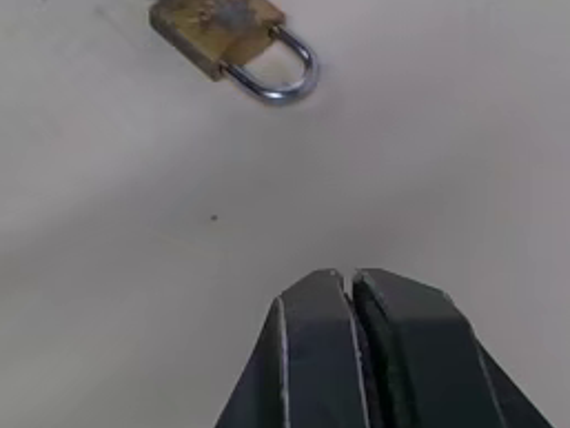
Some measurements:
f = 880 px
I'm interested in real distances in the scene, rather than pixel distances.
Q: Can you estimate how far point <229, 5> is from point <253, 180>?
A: ~45 millimeters
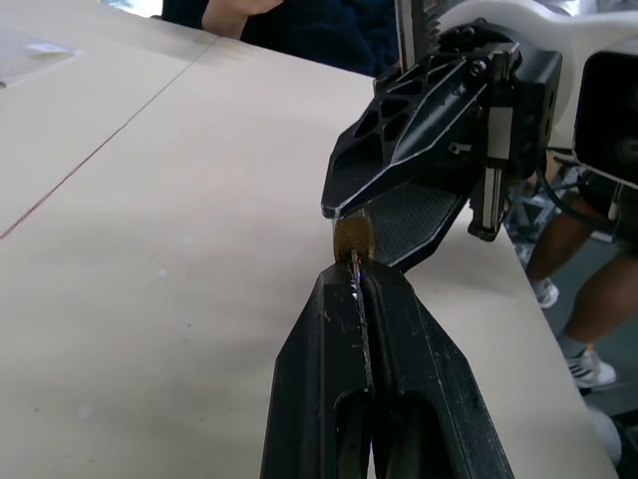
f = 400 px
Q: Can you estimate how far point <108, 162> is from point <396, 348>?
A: ~320 millimeters
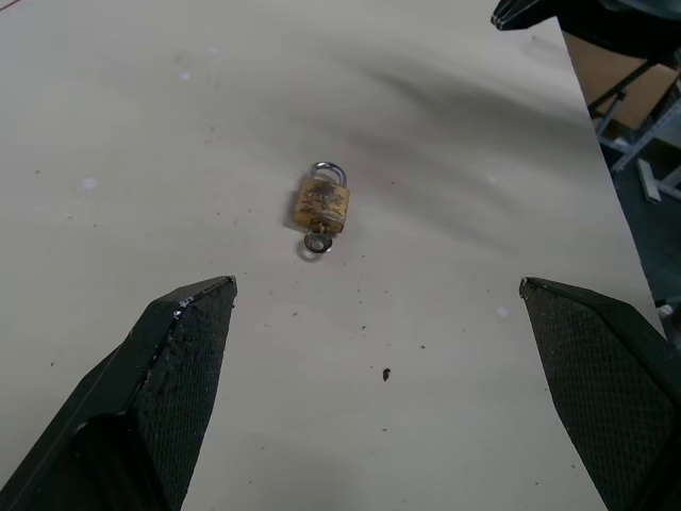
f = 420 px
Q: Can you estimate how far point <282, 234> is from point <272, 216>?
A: ~10 millimeters
